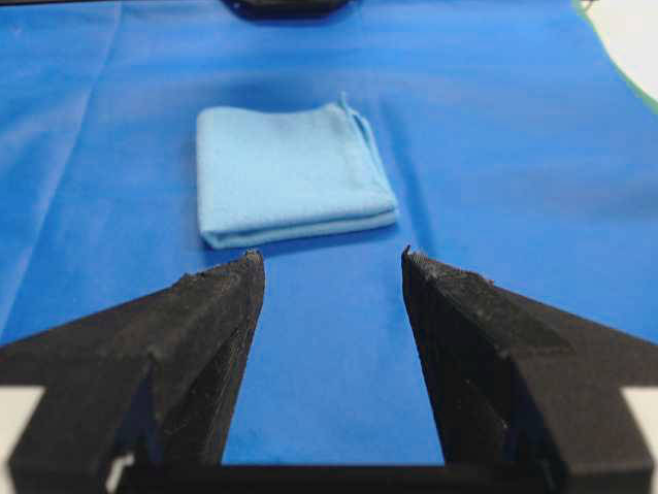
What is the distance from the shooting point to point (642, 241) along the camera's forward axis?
467 mm

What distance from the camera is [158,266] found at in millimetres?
453

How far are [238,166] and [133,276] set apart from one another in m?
0.12

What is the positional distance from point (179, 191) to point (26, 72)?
0.863 feet

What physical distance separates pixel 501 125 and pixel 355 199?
17.7 centimetres

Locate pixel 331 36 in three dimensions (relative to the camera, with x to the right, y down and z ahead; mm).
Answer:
(3, -222, 689)

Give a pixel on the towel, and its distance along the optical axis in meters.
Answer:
(293, 172), 0.502 meters

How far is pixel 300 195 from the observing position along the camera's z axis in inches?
18.91

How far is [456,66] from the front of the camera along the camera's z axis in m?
0.64

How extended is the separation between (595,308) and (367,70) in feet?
1.08

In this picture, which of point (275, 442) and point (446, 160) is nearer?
point (275, 442)

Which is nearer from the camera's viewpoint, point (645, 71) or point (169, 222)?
point (169, 222)

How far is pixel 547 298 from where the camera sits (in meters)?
0.43

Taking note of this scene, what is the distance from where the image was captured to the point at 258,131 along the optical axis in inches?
21.24

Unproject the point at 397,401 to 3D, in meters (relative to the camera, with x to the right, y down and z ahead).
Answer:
(0.039, 0.088, 0.376)

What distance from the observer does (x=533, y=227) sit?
478mm

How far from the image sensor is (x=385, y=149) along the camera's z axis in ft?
1.79

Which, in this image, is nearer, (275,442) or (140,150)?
(275,442)
